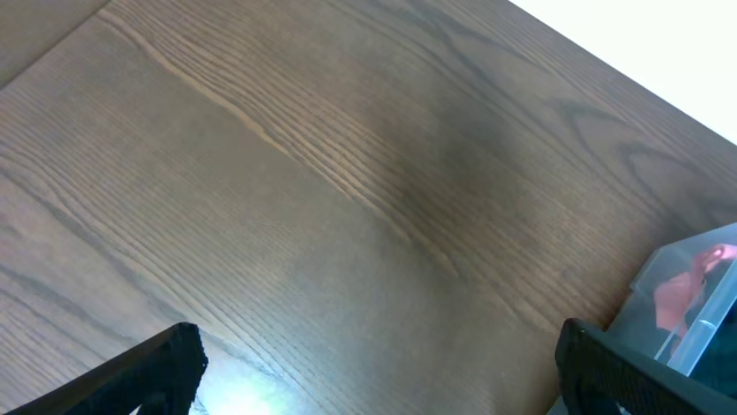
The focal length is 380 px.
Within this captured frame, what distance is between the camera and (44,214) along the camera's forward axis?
0.37 metres

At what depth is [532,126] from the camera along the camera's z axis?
45.2 centimetres

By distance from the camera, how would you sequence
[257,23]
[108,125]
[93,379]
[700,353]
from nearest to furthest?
[93,379] → [700,353] → [108,125] → [257,23]

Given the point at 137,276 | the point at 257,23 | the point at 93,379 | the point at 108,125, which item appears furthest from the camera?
the point at 257,23

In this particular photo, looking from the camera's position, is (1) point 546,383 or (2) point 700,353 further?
(1) point 546,383

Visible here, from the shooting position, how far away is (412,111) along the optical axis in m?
0.44

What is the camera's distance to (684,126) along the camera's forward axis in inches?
18.61

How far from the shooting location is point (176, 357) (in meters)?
0.09

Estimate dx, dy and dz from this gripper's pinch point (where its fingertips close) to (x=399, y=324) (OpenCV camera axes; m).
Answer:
(0.029, 0.083, 0.281)

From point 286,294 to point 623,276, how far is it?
368mm

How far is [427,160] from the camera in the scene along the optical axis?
42.7 centimetres

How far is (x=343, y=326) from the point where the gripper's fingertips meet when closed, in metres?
0.29

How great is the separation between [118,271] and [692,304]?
506mm

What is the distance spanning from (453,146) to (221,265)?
11.16 inches

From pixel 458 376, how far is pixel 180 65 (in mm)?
457

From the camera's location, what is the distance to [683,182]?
0.45 metres

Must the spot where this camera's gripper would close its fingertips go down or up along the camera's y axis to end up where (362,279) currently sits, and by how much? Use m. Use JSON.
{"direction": "down", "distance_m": 0.039}

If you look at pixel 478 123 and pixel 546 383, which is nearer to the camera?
pixel 546 383

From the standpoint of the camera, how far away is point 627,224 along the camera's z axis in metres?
0.43

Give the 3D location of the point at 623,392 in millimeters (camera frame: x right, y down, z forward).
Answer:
(49, 36, 72)

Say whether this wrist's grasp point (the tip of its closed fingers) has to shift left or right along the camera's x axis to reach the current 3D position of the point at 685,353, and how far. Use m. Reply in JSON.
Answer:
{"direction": "right", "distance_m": 0.223}

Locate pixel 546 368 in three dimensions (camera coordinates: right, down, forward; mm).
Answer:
(179, 163, 379)

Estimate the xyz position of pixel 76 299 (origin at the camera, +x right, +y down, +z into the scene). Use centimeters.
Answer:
(-28.3, 8.7, 35.5)

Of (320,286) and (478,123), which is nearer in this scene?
(320,286)

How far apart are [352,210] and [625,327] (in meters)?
0.29

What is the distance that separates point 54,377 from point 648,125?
70.2 centimetres

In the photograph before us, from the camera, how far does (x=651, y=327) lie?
0.32m
